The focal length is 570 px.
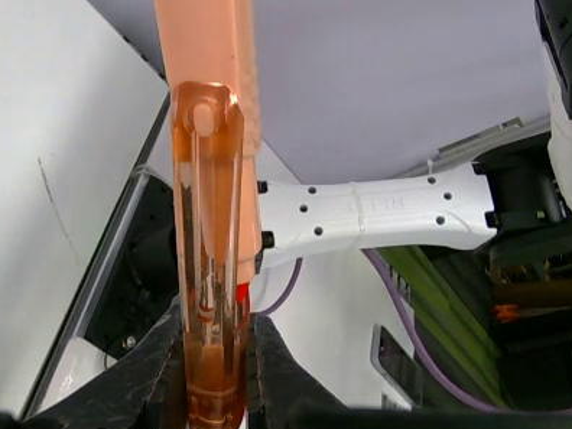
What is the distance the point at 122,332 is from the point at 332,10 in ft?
1.36

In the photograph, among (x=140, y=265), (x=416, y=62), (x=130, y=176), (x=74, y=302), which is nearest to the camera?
(x=74, y=302)

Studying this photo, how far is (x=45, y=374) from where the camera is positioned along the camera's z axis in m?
0.43

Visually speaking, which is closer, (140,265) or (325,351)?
(140,265)

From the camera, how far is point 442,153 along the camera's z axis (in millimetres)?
765

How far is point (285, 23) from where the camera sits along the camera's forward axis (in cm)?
66.6

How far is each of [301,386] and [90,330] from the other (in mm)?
413

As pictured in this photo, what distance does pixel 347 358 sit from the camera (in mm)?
797

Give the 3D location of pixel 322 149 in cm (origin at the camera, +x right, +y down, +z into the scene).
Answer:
(4.9, -8.8, 79.6)

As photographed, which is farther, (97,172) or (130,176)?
(130,176)

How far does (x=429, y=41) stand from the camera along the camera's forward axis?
25.97 inches

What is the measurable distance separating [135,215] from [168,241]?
0.251ft

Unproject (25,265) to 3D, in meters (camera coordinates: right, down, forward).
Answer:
(-0.213, 0.041, 0.446)

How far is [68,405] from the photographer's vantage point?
0.264ft

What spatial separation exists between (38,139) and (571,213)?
1.445 feet

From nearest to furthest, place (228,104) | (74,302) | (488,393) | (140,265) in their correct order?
1. (228,104)
2. (74,302)
3. (140,265)
4. (488,393)

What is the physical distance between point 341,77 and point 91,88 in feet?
0.97

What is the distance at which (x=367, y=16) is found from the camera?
2.122 ft

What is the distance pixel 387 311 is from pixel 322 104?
38.7cm

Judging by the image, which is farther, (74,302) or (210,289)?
(74,302)

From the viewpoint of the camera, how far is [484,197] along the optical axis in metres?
0.46

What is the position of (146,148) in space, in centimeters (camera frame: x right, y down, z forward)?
(-15.2, -7.2, 61.5)

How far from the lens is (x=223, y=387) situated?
0.11 meters
